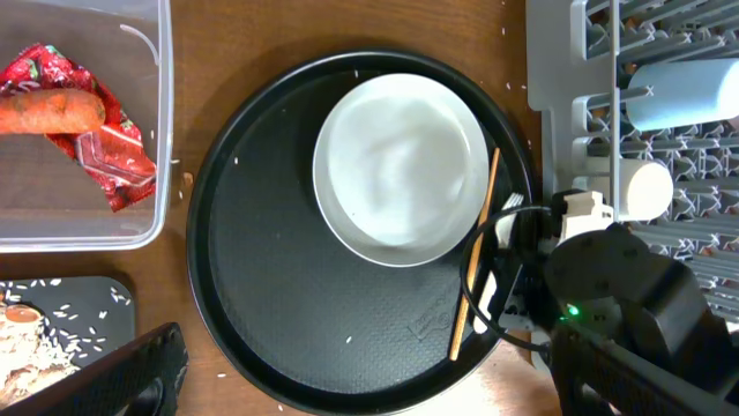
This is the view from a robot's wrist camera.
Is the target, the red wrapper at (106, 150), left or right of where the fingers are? Left
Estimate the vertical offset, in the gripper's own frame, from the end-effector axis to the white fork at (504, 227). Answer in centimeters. Down 13.2 centimeters
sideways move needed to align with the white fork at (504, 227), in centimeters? Right 15.0 centimeters
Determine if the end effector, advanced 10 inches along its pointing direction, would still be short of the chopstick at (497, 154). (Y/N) Y
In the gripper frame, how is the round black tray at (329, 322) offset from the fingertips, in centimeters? Left 4.0 centimeters, down 19.2 centimeters, forward 21.2 centimeters
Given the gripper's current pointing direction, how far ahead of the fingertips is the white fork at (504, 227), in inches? 11.8 inches
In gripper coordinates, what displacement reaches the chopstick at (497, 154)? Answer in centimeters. Right 14.0 centimeters, down 5.6 centimeters, forward 32.8 centimeters
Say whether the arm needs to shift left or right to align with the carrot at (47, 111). Left
